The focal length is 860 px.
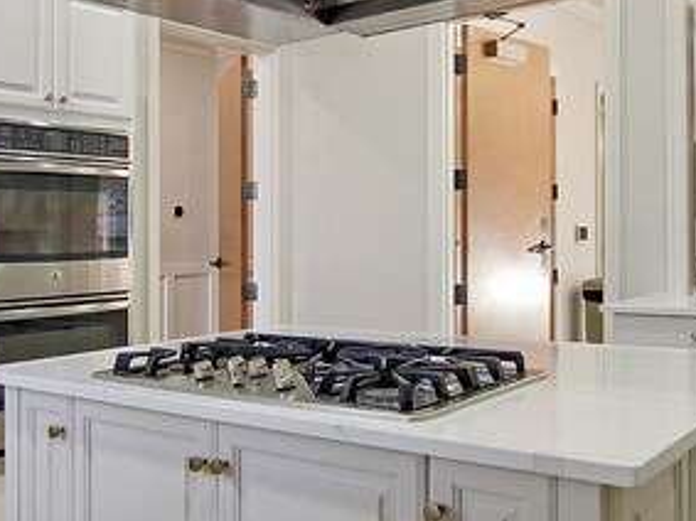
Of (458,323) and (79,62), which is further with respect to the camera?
(458,323)

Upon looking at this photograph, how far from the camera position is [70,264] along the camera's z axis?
3227 millimetres

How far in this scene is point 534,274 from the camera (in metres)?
5.20

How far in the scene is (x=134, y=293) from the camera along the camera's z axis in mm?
3626

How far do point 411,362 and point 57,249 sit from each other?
1.94 meters

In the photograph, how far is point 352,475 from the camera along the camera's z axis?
1.41m

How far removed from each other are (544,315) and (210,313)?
6.92 feet

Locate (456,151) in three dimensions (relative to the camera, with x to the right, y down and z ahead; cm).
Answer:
(56, -57, 441)

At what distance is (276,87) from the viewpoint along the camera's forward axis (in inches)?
176

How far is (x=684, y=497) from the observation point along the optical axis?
1463 millimetres

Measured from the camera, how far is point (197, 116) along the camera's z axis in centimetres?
563

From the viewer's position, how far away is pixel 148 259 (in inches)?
147

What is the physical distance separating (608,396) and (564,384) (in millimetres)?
132

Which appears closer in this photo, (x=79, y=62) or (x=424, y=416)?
(x=424, y=416)

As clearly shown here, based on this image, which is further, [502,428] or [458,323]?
[458,323]

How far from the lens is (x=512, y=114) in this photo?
4907 millimetres

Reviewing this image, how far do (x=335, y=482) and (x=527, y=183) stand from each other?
3.88 m

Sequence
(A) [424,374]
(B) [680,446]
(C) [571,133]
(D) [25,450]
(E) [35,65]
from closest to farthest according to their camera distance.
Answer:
1. (B) [680,446]
2. (A) [424,374]
3. (D) [25,450]
4. (E) [35,65]
5. (C) [571,133]

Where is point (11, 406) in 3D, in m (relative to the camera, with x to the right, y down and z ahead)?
(-0.77, 0.33, 1.97)

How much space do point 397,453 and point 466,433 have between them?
143mm

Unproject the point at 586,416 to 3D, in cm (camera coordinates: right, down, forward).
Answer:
(38, 25, 136)

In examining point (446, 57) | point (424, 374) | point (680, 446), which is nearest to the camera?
point (680, 446)

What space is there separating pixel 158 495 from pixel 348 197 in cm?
289
